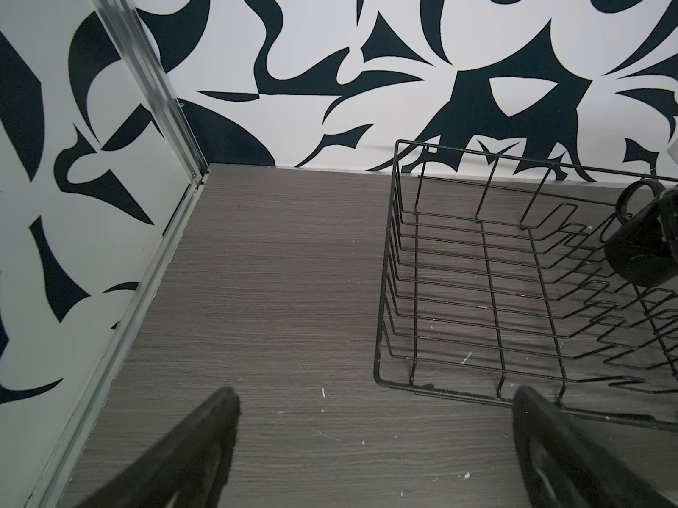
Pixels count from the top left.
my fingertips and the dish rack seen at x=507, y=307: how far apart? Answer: 14.8 in
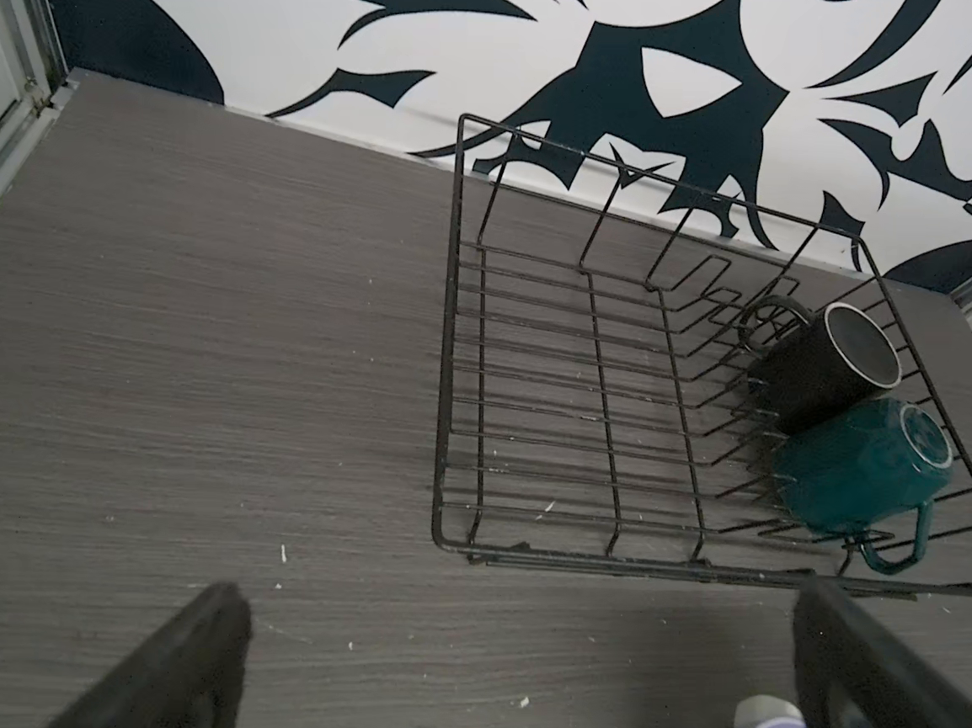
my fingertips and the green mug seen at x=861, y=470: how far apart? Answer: 17.0 in
